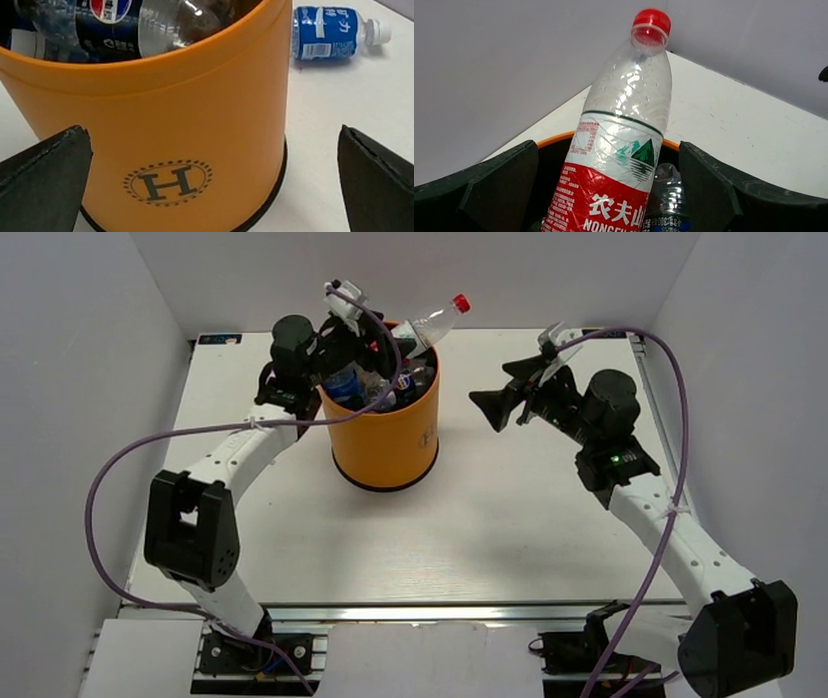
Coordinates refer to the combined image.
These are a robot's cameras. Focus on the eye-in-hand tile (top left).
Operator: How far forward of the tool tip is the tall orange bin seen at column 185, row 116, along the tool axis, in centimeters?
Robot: Approximately 7.4 cm
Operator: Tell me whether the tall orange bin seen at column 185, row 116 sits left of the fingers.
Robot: Yes
